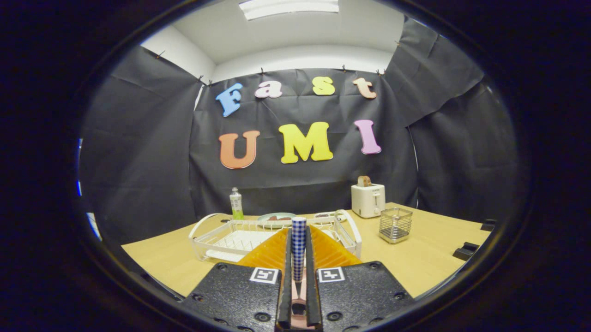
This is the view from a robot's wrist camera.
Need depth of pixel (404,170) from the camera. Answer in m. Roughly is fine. Somewhere near 0.89 metres.
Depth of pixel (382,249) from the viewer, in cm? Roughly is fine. Depth: 29 centimetres.
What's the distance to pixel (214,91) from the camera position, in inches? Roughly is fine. I'd estimate 39 inches.
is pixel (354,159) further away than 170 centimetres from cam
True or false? False
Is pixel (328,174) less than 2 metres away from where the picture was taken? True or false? True
